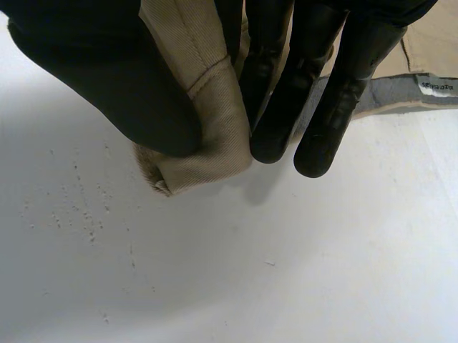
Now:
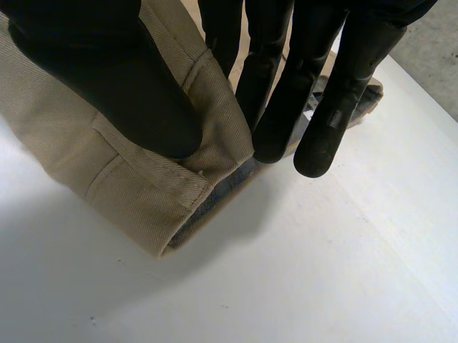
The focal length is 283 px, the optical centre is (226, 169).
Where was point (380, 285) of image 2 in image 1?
[427, 232]
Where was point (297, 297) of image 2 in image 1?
[351, 211]
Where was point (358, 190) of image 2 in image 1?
[440, 147]
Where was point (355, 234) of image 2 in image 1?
[421, 183]
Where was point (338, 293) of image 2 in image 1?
[387, 222]
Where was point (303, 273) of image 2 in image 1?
[362, 196]
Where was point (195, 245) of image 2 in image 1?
hidden
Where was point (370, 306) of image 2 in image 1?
[411, 242]
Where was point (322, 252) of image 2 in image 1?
[384, 187]
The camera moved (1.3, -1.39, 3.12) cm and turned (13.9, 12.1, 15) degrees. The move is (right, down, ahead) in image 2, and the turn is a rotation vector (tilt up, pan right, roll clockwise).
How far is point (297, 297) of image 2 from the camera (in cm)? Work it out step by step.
In image 1: (351, 211)
Lens distortion: small
With the camera's turn undone = (351, 211) rotated by (-13.9, -12.1, -15) degrees = (305, 252)
Parallax in y = 252 − 297 = -45 px
Pixels from centre = 252 − 169 = 83 px
Depth = (focal length × move down − pixels from centre × move ahead) ÷ parallax = (283 × (-1.39) − 83 × 3.12) ÷ (-45) = (-393.37 − 258.96) ÷ (-45) = -652.33 ÷ (-45) = 14.5 cm
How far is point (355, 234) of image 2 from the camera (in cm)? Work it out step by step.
In image 1: (421, 183)
Lens distortion: small
With the camera's turn undone = (421, 183) rotated by (-13.9, -12.1, -15) degrees = (352, 208)
Parallax in y = 208 − 234 = -26 px
Pixels from centre = 208 − 169 = 39 px
Depth = (focal length × move down − pixels from centre × move ahead) ÷ parallax = (283 × (-1.39) − 39 × 3.12) ÷ (-26) = (-393.37 − 121.68) ÷ (-26) = -515.05 ÷ (-26) = 19.8 cm
